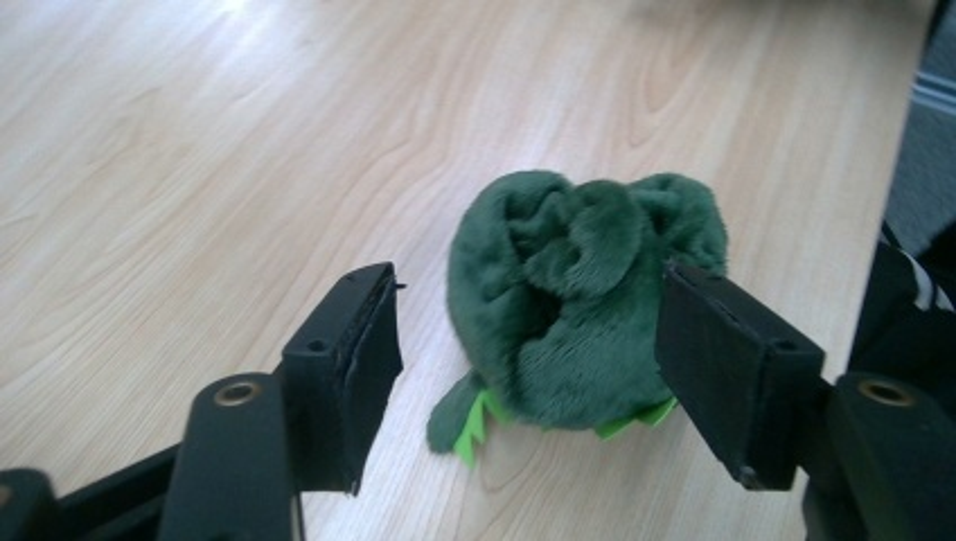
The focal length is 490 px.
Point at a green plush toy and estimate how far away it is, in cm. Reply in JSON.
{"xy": [562, 246], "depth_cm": 16.4}
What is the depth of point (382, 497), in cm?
21.5
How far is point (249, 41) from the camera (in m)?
0.311
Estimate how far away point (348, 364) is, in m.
0.076
